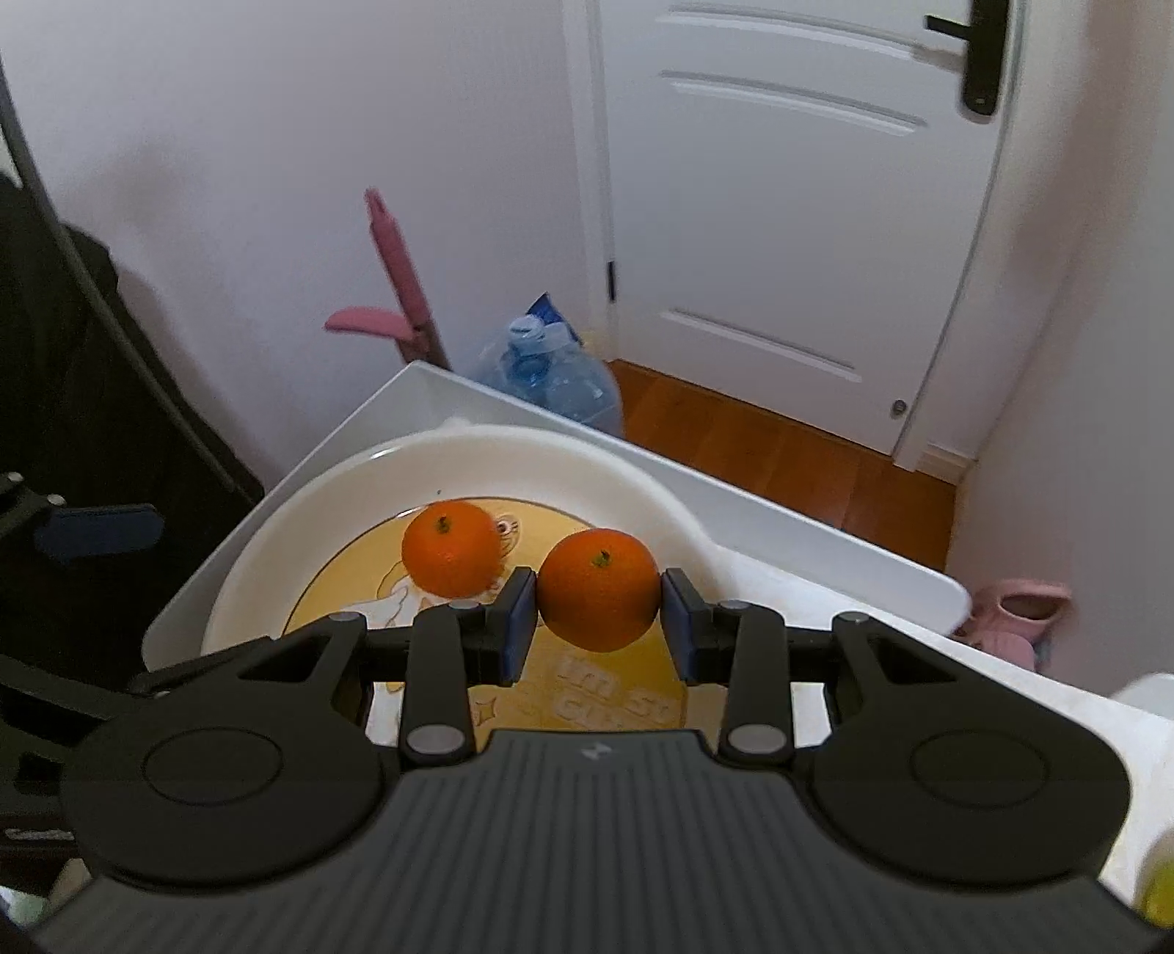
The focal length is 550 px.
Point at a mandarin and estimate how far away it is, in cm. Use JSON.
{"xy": [600, 589], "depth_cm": 12.7}
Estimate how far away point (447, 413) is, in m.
0.257
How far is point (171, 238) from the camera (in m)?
0.451
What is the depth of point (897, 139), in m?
0.720
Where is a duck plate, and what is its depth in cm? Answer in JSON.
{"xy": [312, 491], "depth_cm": 21.2}
